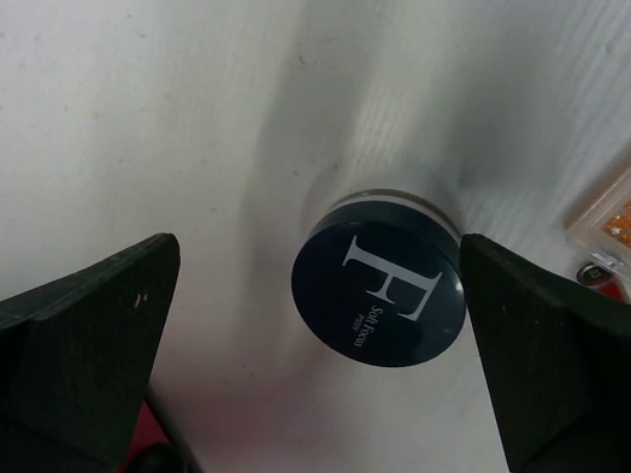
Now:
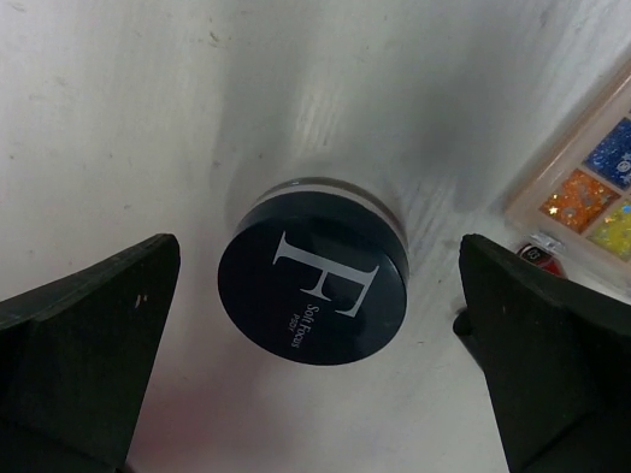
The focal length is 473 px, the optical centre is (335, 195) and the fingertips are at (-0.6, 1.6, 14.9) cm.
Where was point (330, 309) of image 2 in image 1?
[393, 312]
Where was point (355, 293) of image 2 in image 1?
[418, 297]
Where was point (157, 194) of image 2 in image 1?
[241, 199]
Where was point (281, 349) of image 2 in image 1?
[344, 348]
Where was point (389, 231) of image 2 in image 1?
[452, 242]
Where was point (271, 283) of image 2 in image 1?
[340, 283]
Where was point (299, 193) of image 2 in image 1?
[369, 202]
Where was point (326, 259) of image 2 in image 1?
[393, 264]
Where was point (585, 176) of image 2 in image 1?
out of view
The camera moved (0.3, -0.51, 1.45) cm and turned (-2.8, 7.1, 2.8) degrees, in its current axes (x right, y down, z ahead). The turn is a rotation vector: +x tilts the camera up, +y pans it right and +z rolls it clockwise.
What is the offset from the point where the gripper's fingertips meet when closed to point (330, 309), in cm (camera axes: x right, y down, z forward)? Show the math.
In image 1: (393, 312)
Lens distortion: small
Corrected for the turn = (393, 312) rotated by (2.8, -7.1, -2.8) degrees = (339, 285)
Shift in y = 285 - 309 = -24 px
Pixels from centre = 285 - 195 = 90 px
Depth = (focal length * move down - pixels from centre * move ahead) / shift = (473 * (-0.51) - 90 * 1.45) / (-24) = (-241.23 - 130.5) / (-24) = -371.73 / (-24) = 15.5 cm
Right of the camera = (x - centre x) * depth / focal length = (330 - 335) * 15.5 / 473 = -0.2 cm
Down from the camera = (y - centre y) * depth / focal length = (309 - 195) * 15.5 / 473 = 3.7 cm
From the fingertips = (right, down, depth) - fingertips = (-0.2, 3.7, 15.5) - (-0.6, 1.6, 14.9) = (0.4, 2.1, 0.6) cm
Between the fingers? maybe
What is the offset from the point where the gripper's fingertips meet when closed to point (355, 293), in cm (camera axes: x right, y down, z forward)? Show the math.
In image 1: (418, 297)
Lens distortion: small
Corrected for the turn = (418, 297) rotated by (2.8, -7.1, -2.8) degrees = (362, 269)
Shift in y = 269 - 293 = -24 px
Pixels from centre = 269 - 195 = 74 px
Depth = (focal length * move down - pixels from centre * move ahead) / shift = (473 * (-0.51) - 74 * 1.45) / (-24) = (-241.23 - 107.3) / (-24) = -348.53 / (-24) = 14.5 cm
Right of the camera = (x - centre x) * depth / focal length = (355 - 335) * 14.5 / 473 = 0.6 cm
Down from the camera = (y - centre y) * depth / focal length = (293 - 195) * 14.5 / 473 = 3.0 cm
From the fingertips = (right, down, depth) - fingertips = (0.6, 3.0, 14.5) - (-0.6, 1.6, 14.9) = (1.2, 1.4, -0.4) cm
Between the fingers? yes
